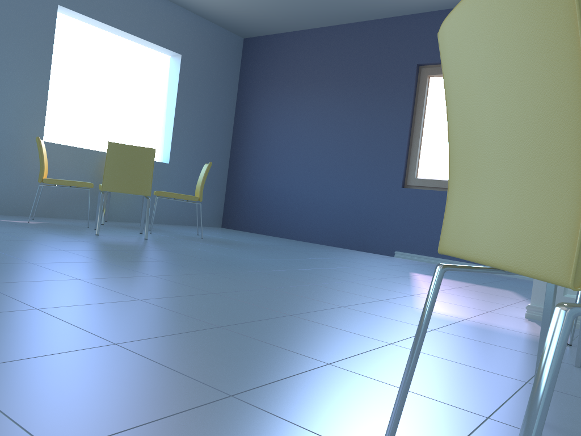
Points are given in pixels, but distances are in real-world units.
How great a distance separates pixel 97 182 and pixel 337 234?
8.51 feet

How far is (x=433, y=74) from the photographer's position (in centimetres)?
505

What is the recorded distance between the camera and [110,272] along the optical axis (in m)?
2.21

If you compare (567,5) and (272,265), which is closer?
(567,5)

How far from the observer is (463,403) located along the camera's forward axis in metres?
1.09

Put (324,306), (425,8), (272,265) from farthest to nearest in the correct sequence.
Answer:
(425,8)
(272,265)
(324,306)

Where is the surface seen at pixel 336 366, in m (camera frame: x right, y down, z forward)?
(0.11, 0.37, 1.25)

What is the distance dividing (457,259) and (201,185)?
8.17ft

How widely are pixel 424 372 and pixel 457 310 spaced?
1120mm

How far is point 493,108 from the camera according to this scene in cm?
65

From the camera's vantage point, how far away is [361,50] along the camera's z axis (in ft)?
18.1

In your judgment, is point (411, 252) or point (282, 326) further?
point (411, 252)

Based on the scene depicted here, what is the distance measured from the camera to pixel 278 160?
20.1ft

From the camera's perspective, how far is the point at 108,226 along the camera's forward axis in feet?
15.1

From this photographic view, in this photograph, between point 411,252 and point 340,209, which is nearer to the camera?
point 411,252

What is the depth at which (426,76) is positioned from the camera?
5092 millimetres

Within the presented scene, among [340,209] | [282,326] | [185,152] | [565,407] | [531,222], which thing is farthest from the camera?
[185,152]

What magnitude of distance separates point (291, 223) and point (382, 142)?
1.45 metres

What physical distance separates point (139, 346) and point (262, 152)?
5.19m

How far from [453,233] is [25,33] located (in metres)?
4.80

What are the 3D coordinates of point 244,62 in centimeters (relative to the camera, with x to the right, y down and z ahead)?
(-60, -203, 657)

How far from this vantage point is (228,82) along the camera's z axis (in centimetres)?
646

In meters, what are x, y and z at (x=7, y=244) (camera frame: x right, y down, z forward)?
(-1.51, 0.14, 2.69)
